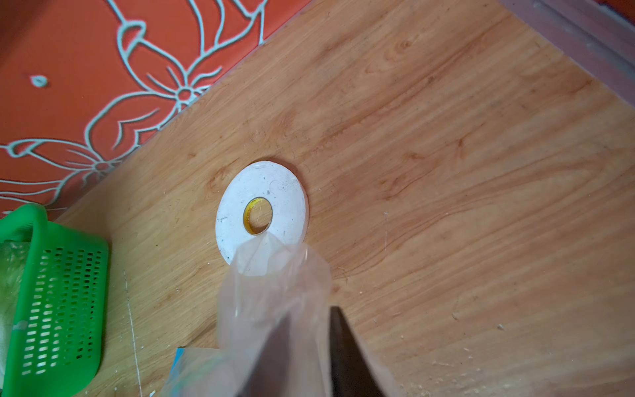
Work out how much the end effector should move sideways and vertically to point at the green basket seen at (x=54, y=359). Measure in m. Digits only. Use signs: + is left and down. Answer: +0.308, +0.196
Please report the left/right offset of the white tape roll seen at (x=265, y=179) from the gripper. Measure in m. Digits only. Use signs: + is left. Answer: +0.056
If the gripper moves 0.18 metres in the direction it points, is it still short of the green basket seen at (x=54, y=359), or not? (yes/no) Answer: No.
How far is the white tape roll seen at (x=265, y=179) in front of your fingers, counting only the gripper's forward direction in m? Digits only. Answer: 0.180
